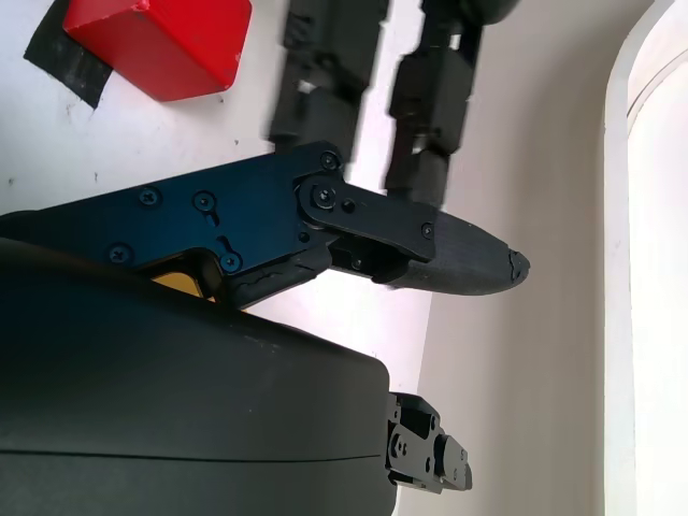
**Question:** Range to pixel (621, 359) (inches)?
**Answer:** Close to 25.4 in.

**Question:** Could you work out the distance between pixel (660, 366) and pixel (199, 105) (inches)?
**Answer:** The distance is about 35.3 in.

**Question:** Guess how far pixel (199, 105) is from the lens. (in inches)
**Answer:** It's 9.1 in away.

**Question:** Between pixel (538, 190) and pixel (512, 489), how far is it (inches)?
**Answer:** 23.8 in

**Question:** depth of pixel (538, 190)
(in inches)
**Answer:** Roughly 36.7 in from the viewpoint.

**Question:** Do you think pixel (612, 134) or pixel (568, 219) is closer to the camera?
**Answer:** Pixel (612, 134) is in front.

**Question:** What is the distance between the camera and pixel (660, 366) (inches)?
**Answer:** Around 30.5 in.

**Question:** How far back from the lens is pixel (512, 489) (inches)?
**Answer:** 29.6 in or so.

